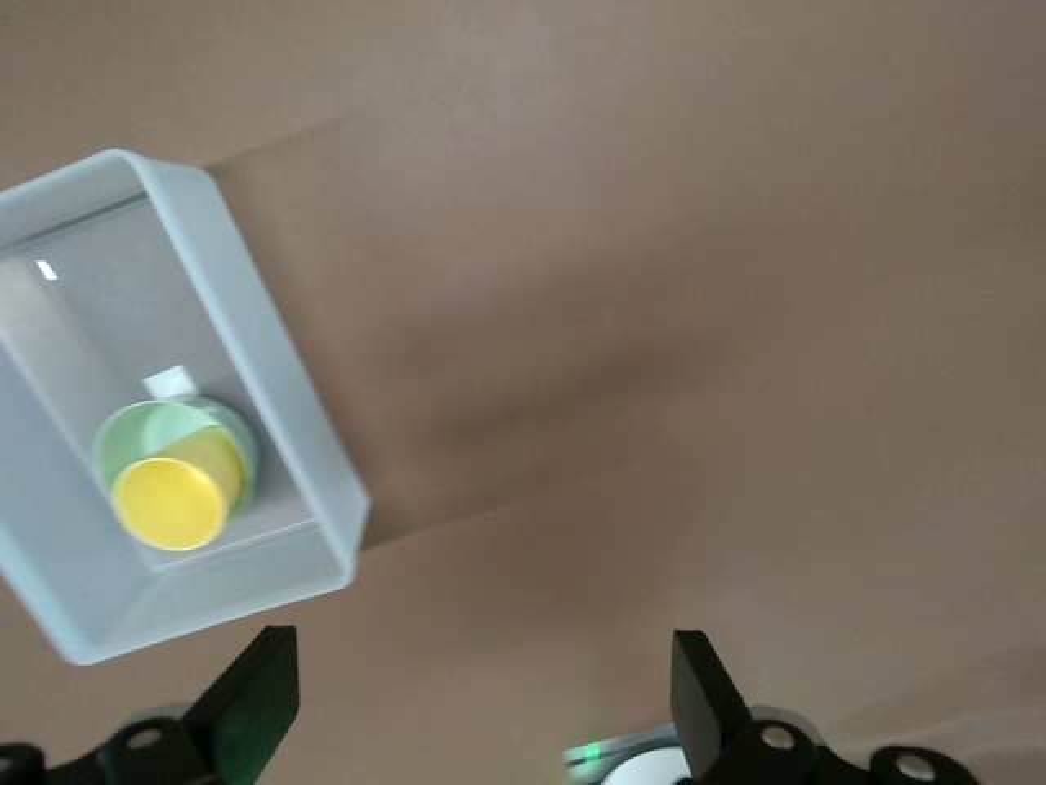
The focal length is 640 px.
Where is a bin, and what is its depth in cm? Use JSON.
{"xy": [278, 362], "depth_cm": 47.0}
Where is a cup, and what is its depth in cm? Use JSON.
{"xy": [172, 499], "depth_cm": 45.5}
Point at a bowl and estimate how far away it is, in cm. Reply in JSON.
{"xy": [143, 435], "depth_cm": 53.4}
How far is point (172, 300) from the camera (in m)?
0.497
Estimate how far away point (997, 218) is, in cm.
48.1
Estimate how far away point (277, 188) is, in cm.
46.9
